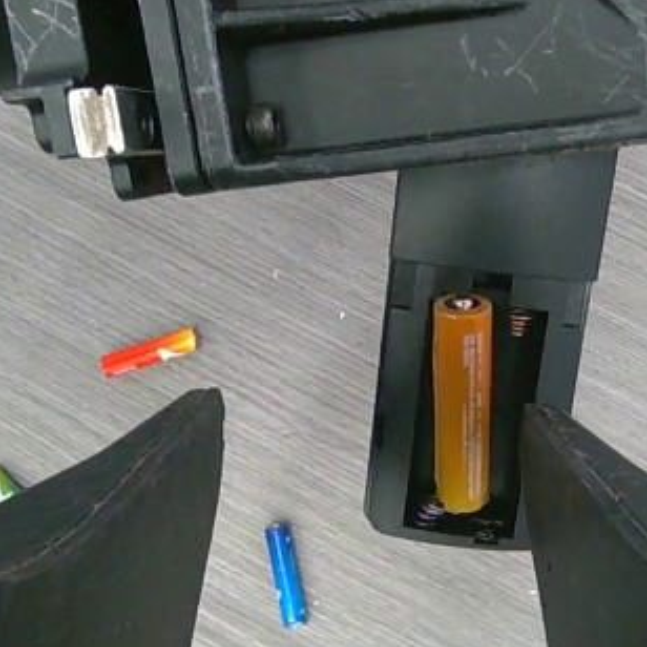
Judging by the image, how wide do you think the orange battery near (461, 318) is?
1.0 centimeters.
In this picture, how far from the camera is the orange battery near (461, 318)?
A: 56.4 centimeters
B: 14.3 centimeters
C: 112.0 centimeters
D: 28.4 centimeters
B
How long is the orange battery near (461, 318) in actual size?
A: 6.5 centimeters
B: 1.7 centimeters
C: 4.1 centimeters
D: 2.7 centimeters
C
